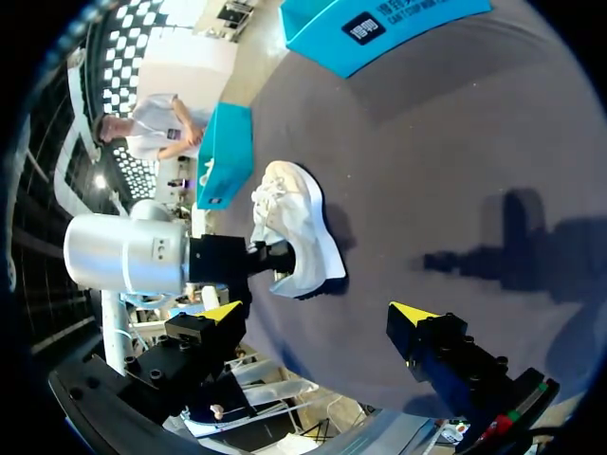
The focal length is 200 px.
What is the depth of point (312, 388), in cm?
150.5
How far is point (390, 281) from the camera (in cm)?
27.2
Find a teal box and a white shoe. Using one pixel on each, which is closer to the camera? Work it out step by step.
Teal box: pixel (226, 144), depth ~ 54.3 cm
White shoe: pixel (287, 209), depth ~ 32.5 cm
Depths: 32.5 < 54.3
Answer: white shoe
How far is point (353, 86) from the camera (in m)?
0.292
